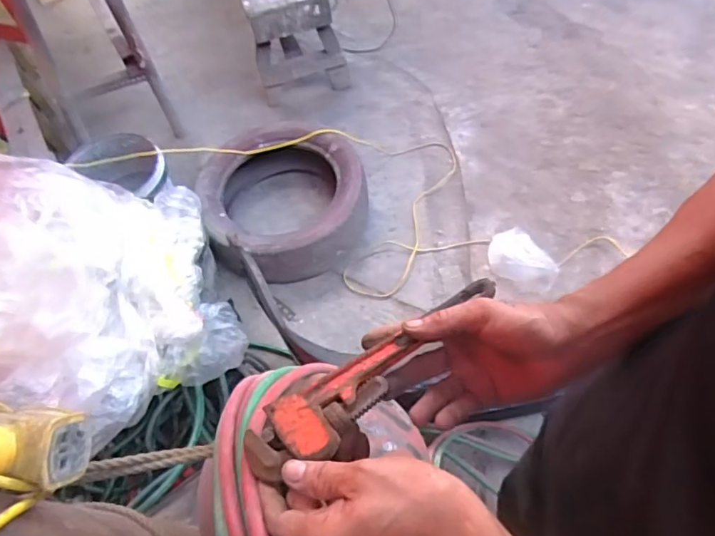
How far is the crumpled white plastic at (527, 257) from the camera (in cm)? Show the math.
Edges: (489, 268), (559, 268)
Physical size ≈ 20.7 cm
Size in the image = 559 - 489 = 70 px
Focal length ≈ 520 px
Distance from the camera = focal length × physical size / size in the image = 520 × 20.7 / 70 = 153.8 cm
